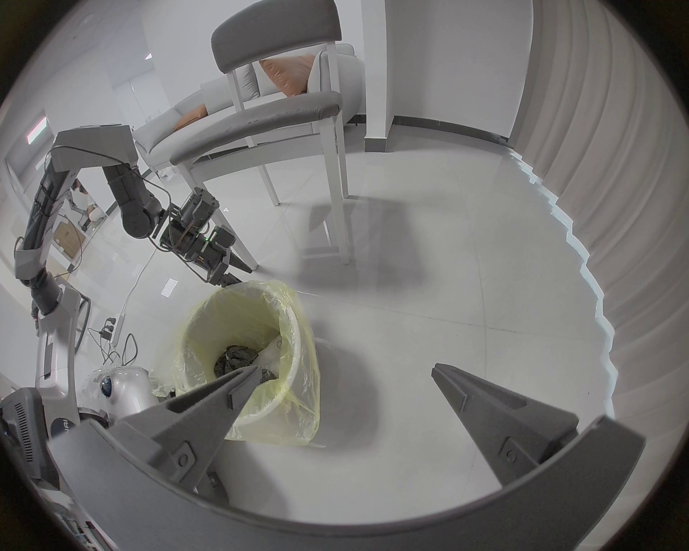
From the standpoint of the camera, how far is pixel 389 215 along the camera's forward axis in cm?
70.9

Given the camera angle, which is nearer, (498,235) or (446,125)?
(498,235)

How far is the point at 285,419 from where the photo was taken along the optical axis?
0.201 metres

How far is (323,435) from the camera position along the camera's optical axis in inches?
13.65

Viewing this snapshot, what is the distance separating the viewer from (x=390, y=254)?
0.604m

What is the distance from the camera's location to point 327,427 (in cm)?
35.7

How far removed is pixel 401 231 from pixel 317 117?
1.631ft

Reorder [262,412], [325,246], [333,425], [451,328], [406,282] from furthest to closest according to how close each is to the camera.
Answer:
[325,246] > [406,282] > [451,328] > [333,425] > [262,412]

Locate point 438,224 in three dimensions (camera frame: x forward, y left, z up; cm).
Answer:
(66.0, -36.8, 20.2)

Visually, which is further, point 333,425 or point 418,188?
point 418,188

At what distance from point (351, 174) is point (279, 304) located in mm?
883

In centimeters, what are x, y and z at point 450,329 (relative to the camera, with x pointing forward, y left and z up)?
(45.1, -29.1, -14.3)

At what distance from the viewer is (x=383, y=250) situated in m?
0.617

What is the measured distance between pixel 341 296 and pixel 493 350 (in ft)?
1.522

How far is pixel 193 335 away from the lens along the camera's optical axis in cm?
26.6

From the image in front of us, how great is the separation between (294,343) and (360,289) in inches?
13.06

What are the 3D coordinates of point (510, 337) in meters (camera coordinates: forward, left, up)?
(0.407, -0.483, -0.176)

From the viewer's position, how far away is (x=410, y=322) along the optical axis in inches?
18.73

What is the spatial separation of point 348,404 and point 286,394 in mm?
250

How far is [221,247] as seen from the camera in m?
0.307

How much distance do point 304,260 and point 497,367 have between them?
26.32 inches

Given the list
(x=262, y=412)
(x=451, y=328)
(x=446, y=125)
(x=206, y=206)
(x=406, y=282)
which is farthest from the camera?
(x=446, y=125)

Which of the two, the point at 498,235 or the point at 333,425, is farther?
the point at 498,235
